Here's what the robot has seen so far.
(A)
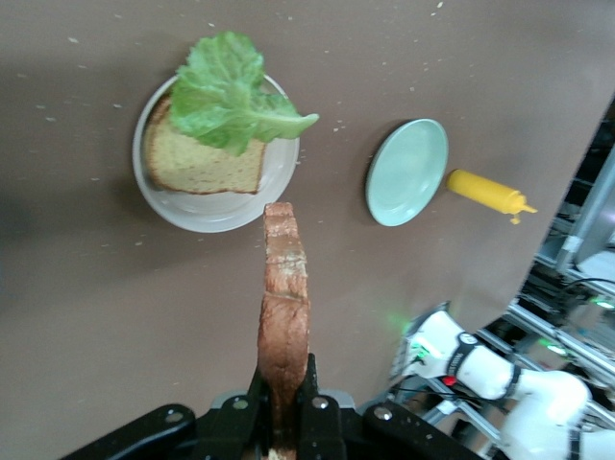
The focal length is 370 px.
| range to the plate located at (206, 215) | 0.465 meters |
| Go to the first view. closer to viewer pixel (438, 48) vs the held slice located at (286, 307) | the held slice located at (286, 307) |
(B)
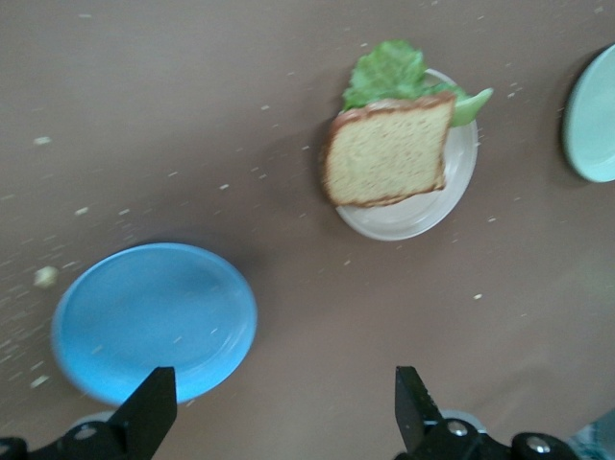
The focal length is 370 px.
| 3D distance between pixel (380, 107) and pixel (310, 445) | 0.489 meters |
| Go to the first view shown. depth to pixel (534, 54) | 0.784 meters |
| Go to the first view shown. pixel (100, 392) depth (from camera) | 0.495 meters |
